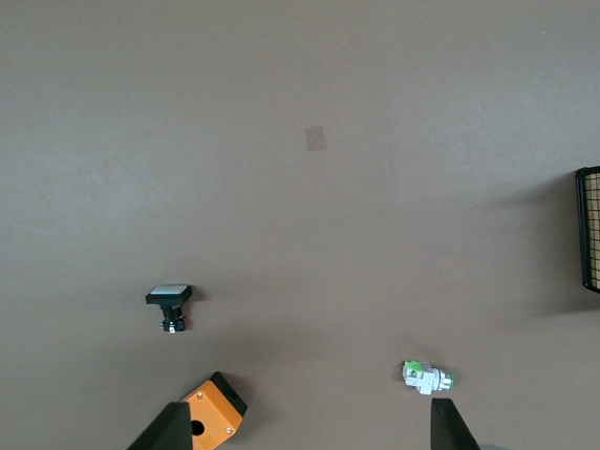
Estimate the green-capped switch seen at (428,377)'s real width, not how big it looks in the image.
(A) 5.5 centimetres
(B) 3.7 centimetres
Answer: (B) 3.7 centimetres
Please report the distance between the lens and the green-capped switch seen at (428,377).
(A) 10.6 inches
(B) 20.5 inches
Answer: (B) 20.5 inches
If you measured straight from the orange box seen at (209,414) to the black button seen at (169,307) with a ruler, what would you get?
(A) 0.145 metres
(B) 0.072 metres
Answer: (A) 0.145 metres
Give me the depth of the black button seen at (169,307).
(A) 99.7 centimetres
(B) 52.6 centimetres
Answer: (B) 52.6 centimetres
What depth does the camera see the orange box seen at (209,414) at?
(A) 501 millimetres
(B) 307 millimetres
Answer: (A) 501 millimetres
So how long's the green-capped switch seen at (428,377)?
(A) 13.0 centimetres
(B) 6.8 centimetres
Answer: (B) 6.8 centimetres
